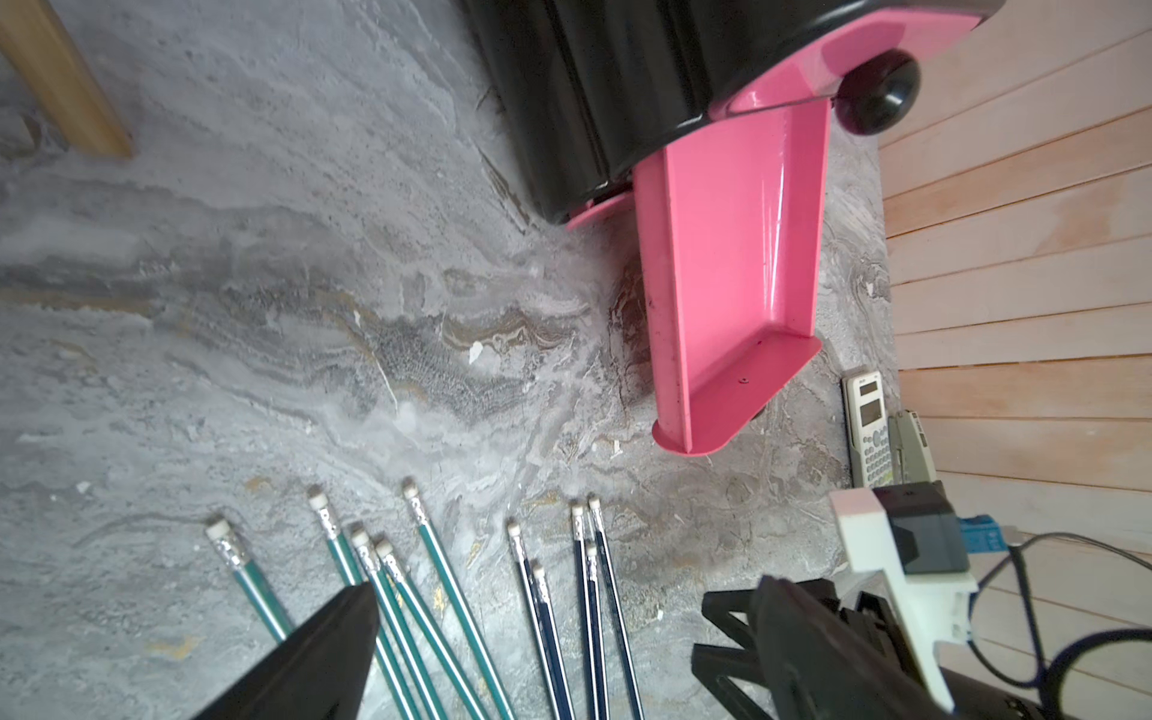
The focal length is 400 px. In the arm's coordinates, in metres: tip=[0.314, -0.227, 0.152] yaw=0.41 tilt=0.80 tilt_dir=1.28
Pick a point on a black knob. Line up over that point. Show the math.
Black knob: at (878, 91)
Where the gripper would land: (422, 497)
Gap right in the image ≈ 0.145 m
Gap up in the image ≈ 0.167 m
Image right, in the arm's axes = (cos(yaw), sin(yaw)) = (cos(0.41), sin(0.41)) = (0.917, 0.399)
Image up, in the arm's axes = (-sin(yaw), cos(yaw)) = (-0.399, 0.917)
Move = gap right · image right + gap up · image up = 0.145 · (0.917, 0.399) + 0.167 · (-0.399, 0.917) = (0.066, 0.211) m
Goal = tip + move = (0.314, -0.227) + (0.066, 0.211) = (0.380, -0.016) m
Distance to move = √(0.066² + 0.211²) = 0.221 m
Lined up already (within 0.02 m)? 0.221 ≥ 0.02, so no
